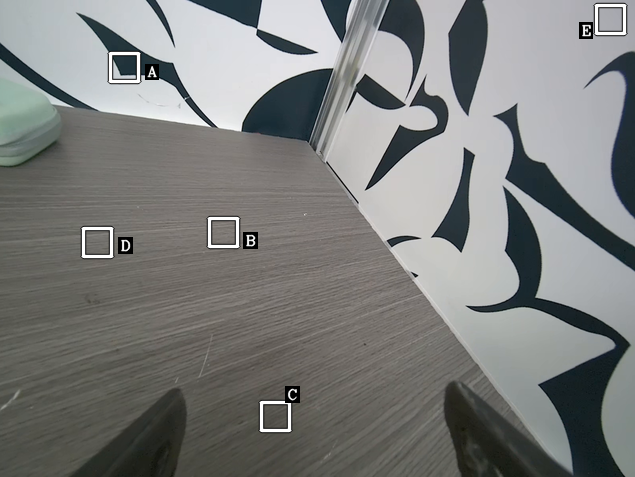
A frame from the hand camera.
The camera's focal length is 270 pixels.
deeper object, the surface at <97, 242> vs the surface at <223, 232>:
surface at <223, 232>
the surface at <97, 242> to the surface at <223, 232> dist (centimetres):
9.7
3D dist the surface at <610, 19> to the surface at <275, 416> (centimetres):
36.4
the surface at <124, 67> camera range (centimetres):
33.2
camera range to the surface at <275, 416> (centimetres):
16.9
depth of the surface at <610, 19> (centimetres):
20.0
